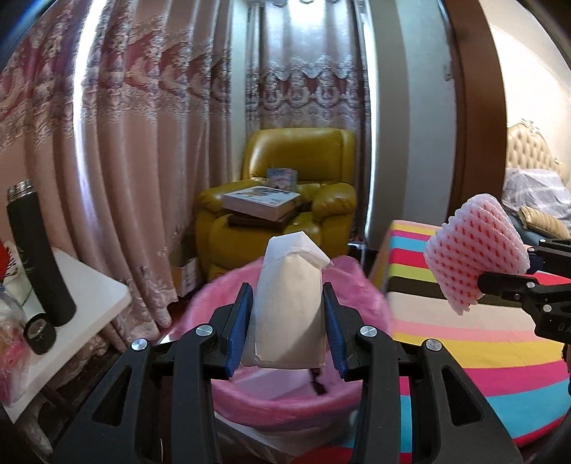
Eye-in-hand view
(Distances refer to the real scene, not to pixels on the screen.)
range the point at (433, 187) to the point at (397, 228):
615 millimetres
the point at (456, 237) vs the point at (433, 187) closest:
the point at (456, 237)
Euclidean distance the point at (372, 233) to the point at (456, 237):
1644 millimetres
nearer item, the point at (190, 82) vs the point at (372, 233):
the point at (190, 82)
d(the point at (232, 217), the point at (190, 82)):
887 millimetres
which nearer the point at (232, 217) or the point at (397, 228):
the point at (397, 228)
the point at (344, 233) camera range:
1009 millimetres
